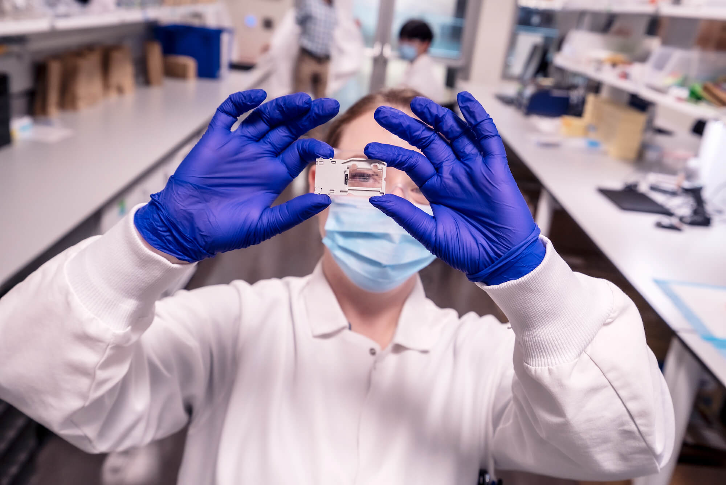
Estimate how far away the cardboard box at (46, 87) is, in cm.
264.5
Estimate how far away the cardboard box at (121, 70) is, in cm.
330.7
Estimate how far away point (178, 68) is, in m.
4.066
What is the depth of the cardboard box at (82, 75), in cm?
284.0
